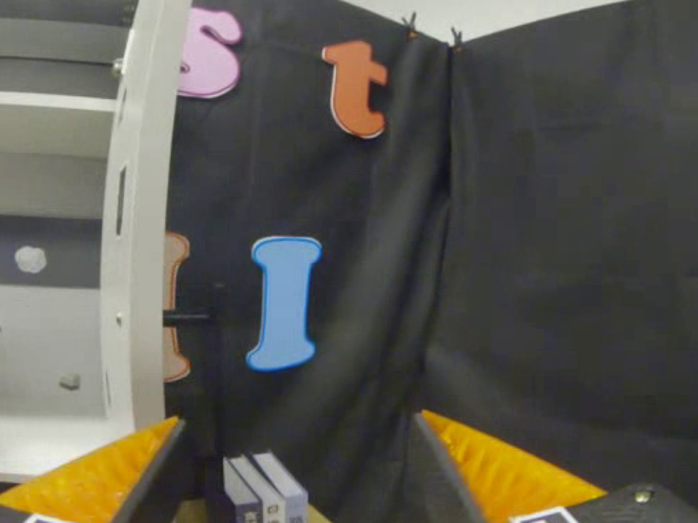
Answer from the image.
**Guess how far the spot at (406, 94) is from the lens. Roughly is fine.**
1024 mm

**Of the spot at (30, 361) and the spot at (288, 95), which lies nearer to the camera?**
the spot at (30, 361)

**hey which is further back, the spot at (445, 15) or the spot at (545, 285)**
the spot at (445, 15)

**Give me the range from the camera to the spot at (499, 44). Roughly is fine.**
989 mm

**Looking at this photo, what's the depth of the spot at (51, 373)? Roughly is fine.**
593 mm

